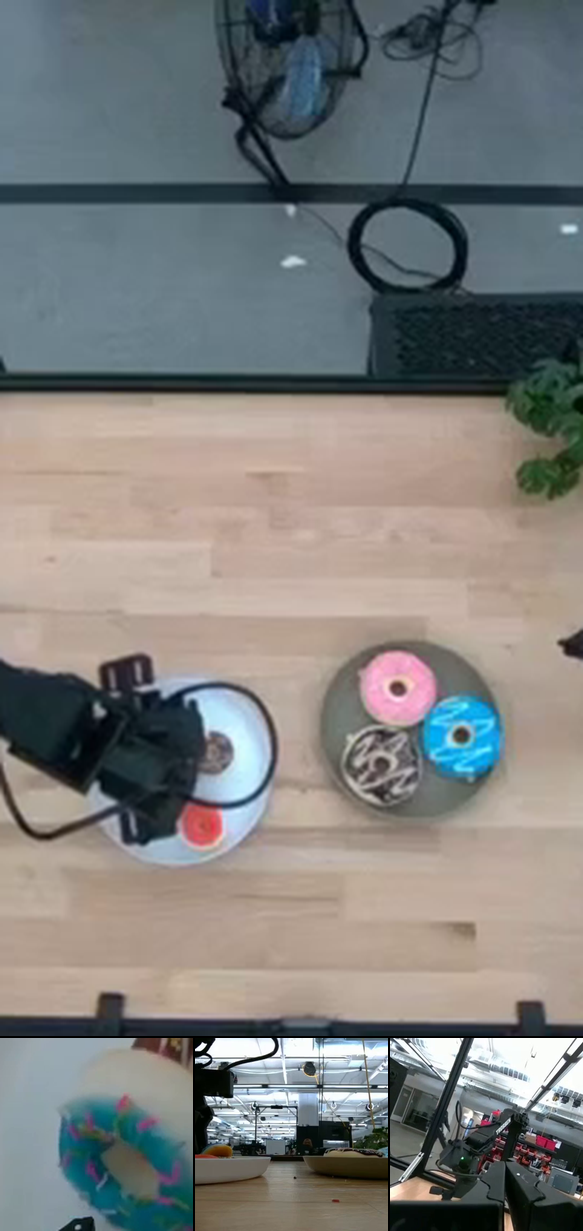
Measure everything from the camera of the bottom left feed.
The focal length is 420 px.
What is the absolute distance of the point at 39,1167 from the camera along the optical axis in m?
0.119

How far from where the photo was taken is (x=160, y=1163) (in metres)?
0.084

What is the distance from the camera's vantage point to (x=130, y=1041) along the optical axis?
118 millimetres

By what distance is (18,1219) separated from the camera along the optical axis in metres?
0.117

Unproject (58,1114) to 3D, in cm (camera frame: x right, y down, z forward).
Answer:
(-1.0, -0.6, 12.0)

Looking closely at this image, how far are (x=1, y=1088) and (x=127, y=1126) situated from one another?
0.051 metres

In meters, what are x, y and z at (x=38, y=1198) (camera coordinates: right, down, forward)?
(-0.016, 0.018, 0.118)

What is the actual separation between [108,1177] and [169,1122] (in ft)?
0.065

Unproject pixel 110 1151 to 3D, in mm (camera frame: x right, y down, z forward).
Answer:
(3, 4, 92)

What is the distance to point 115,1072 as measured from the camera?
8.9 centimetres

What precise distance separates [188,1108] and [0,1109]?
2.33 inches

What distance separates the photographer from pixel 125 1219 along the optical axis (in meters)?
0.093

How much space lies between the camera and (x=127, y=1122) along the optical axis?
0.085 meters

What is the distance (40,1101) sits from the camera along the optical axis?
0.121 m

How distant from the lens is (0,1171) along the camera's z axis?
11.9 cm
